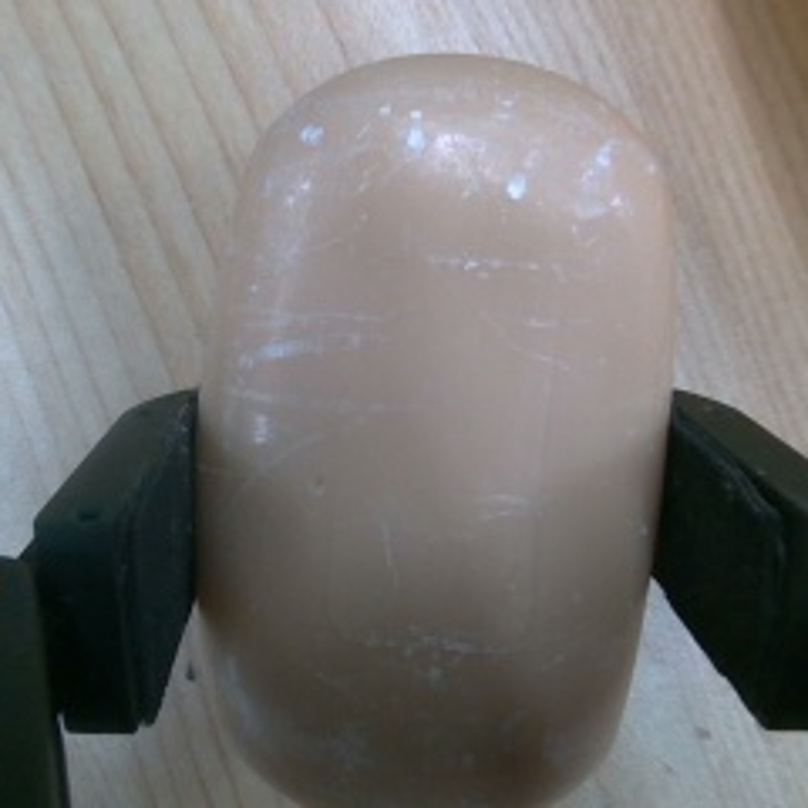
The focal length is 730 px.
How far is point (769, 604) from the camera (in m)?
0.068
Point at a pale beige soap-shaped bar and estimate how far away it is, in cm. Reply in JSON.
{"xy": [439, 372], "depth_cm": 7.4}
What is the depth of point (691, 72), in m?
0.108
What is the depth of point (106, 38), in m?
0.111
